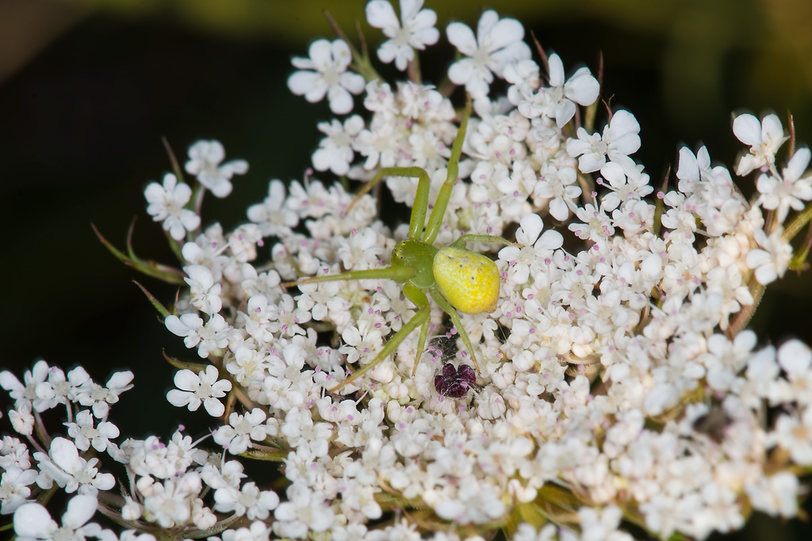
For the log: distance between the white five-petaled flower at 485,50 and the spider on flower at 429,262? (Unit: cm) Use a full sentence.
The Euclidean distance from the white five-petaled flower at 485,50 to the spider on flower at 429,262 measures 1.6 centimetres.
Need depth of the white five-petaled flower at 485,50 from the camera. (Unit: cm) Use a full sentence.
The range from the camera to the white five-petaled flower at 485,50 is 7.1 centimetres.
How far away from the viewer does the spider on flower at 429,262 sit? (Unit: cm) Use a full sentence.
The spider on flower at 429,262 lies at roughly 6.5 centimetres from the camera.
